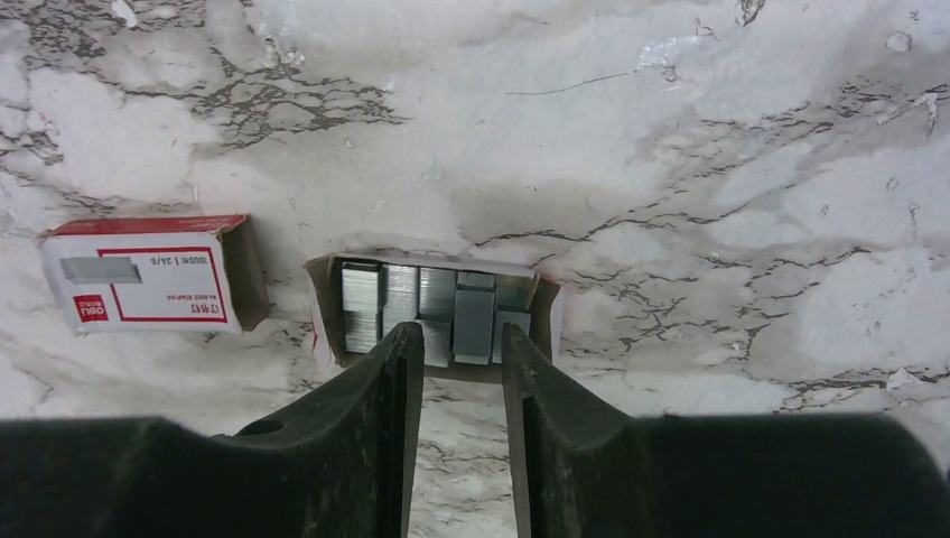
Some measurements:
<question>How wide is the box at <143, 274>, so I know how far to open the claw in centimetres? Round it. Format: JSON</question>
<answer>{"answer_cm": 4}</answer>
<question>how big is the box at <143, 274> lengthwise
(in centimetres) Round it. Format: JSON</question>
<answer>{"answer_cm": 7}</answer>
